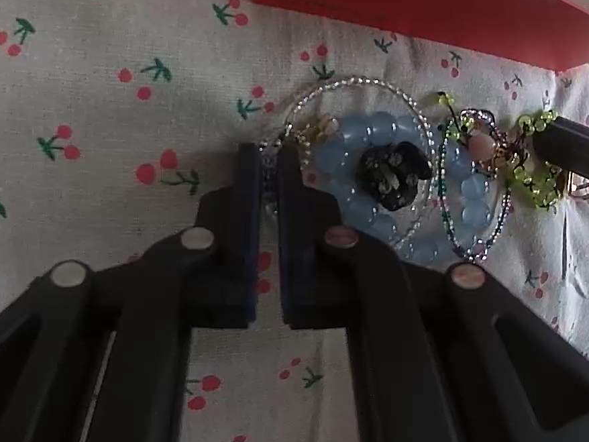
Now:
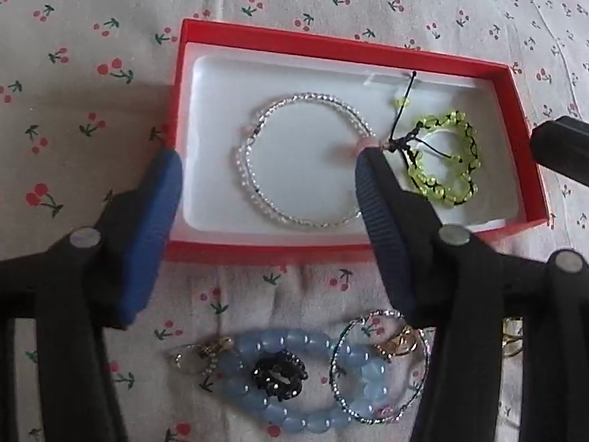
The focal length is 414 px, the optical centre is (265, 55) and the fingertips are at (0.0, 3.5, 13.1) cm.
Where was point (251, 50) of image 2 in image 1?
out of view
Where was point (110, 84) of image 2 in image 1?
out of view
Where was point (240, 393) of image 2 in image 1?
[345, 199]
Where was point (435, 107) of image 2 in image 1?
out of view
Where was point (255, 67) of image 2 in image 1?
out of view
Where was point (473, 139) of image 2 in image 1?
out of view
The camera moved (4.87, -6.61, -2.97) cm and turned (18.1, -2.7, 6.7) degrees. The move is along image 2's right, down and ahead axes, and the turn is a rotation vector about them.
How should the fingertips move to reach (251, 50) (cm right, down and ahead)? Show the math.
Same point in image 1: out of view, so can't triangulate
Depth ≈ 18.5 cm
Right of the camera = (x − centre x) × depth / focal length = (251 − 265) × 18.5 / 414 = -0.6 cm
Down from the camera = (y − centre y) × depth / focal length = (50 − 55) × 18.5 / 414 = -0.2 cm
From the fingertips = (right, down, depth) − fingertips = (-0.6, -0.2, 18.5) − (0.0, 3.5, 13.1) = (-0.6, -3.7, 5.4) cm
If I closed now, would that point be between the fingertips? no
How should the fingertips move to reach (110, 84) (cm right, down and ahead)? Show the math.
Same point in image 1: out of view, so can't triangulate
Depth ≈ 19.8 cm
Right of the camera ≈ -7.8 cm
Down from the camera ≈ 1.4 cm
From the fingertips = (right, down, depth) − fingertips = (-7.8, 1.4, 19.8) − (0.0, 3.5, 13.1) = (-7.8, -2.1, 6.7) cm
If I closed now, would that point be between the fingertips? no
